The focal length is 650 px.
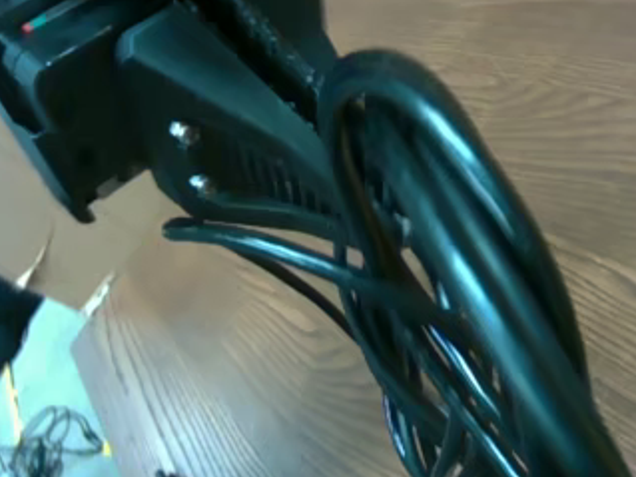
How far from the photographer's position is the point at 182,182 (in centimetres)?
19.4

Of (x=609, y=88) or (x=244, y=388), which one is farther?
(x=244, y=388)

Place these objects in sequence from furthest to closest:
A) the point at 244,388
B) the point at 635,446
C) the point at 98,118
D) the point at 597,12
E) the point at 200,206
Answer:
the point at 244,388 → the point at 597,12 → the point at 635,446 → the point at 200,206 → the point at 98,118

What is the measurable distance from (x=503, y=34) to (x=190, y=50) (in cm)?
53.3

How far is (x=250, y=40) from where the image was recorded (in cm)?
16.9

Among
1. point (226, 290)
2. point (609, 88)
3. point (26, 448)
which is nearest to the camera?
point (609, 88)

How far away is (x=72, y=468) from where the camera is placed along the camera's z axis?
101.37 inches

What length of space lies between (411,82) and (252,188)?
99 mm

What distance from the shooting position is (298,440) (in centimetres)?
54.3

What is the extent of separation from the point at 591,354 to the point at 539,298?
356 millimetres

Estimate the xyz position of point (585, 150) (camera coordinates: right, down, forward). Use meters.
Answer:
(0.204, -0.067, 0.485)

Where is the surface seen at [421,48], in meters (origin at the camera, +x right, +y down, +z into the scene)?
(0.114, -0.205, 0.713)

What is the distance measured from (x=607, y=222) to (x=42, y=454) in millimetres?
2910

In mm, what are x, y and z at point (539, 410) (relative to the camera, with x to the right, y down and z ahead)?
(27, 21, 77)

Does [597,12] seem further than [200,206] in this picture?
Yes

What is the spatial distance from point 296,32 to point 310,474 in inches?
16.69

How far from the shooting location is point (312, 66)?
16.3 centimetres

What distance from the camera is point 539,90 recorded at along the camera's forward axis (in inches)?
21.77

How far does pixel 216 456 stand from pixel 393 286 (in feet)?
1.69

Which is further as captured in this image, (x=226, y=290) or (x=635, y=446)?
(x=226, y=290)

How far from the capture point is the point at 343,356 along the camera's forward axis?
0.56 m

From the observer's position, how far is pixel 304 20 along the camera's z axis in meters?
0.17

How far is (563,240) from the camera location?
1.502ft
